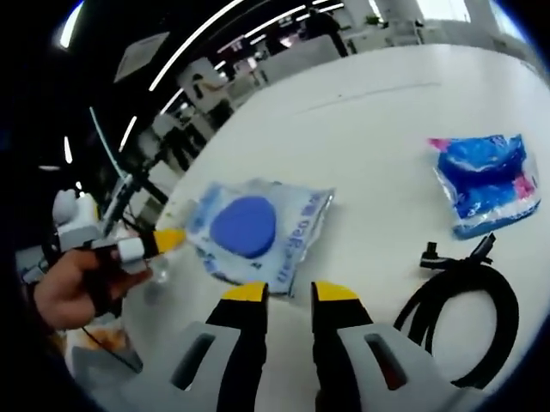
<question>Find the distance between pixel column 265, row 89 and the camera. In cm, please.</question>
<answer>87.0 centimeters</answer>
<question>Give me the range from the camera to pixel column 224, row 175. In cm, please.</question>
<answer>35.0 centimeters</answer>
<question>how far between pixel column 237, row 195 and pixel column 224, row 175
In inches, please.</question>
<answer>4.6 inches</answer>
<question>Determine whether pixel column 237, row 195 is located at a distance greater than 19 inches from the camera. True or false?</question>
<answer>false</answer>
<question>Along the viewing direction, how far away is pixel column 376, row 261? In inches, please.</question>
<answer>4.7 inches</answer>
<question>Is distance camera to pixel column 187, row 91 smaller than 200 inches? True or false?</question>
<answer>true</answer>
